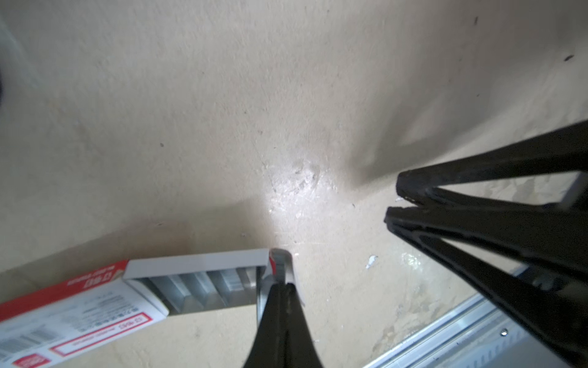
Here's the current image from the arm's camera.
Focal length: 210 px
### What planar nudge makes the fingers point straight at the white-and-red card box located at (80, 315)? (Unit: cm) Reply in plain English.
Shift it 9.1 centimetres left and 0.6 centimetres down.

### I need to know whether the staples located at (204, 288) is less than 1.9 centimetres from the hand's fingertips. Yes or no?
no

